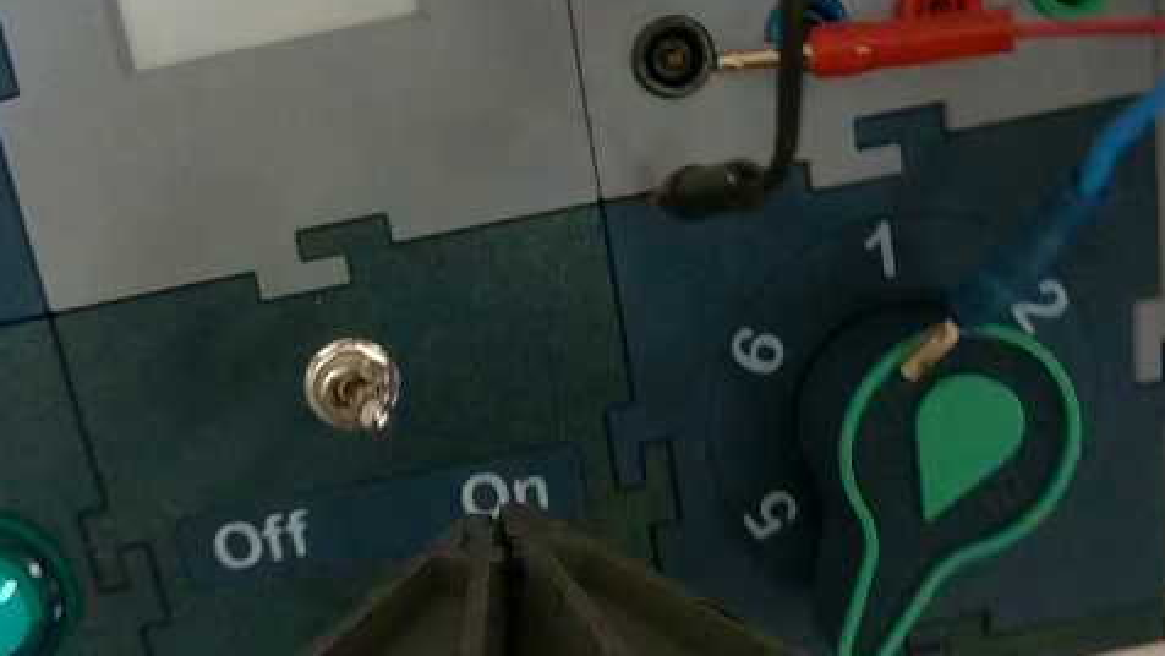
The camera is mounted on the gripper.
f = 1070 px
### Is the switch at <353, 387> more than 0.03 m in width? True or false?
false

